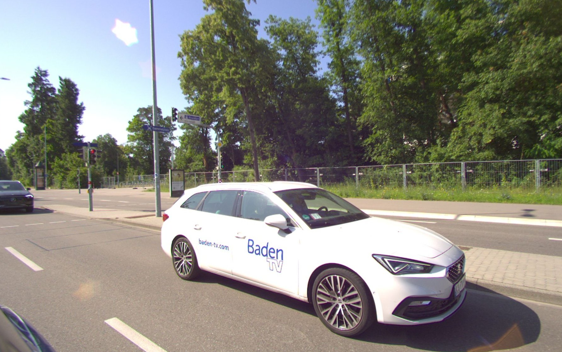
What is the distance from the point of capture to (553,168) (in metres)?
18.2

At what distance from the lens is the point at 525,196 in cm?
1554

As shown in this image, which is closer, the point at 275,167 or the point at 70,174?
the point at 275,167

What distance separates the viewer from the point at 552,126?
17810mm

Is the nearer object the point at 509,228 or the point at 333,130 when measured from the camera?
the point at 509,228

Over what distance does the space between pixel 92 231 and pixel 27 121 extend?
89.7 meters

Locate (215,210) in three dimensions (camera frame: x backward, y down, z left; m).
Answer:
(-5.00, 0.54, 1.04)

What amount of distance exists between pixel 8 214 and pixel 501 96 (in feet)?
91.8

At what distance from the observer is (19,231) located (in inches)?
384

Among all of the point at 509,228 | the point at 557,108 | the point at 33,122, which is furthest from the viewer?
the point at 33,122

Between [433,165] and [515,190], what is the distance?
491cm

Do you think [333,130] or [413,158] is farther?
[333,130]

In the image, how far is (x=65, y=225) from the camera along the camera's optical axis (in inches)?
442

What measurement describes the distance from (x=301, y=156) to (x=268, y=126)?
15.4 ft

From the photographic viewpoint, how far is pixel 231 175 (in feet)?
115

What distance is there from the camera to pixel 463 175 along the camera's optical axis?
1921 cm

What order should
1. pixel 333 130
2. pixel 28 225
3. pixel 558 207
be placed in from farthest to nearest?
pixel 333 130, pixel 558 207, pixel 28 225

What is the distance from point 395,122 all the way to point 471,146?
521 cm

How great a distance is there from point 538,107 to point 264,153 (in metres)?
22.1

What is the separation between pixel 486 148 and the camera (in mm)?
20813

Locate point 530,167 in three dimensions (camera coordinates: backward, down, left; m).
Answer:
(-19.15, -0.49, -15.10)

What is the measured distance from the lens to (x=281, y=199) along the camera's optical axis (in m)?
5.15

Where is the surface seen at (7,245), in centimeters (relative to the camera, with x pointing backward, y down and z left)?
(-754, 163, 663)
